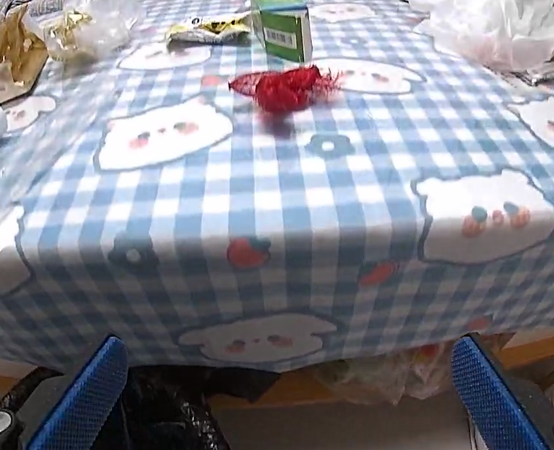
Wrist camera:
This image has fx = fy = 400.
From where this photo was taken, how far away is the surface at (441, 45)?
39.7cm
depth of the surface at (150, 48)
40.8cm
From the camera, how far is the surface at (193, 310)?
25.7cm
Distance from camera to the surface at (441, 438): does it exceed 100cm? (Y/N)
N
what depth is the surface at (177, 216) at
22.4cm
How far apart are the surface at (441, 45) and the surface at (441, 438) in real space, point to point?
55.5cm
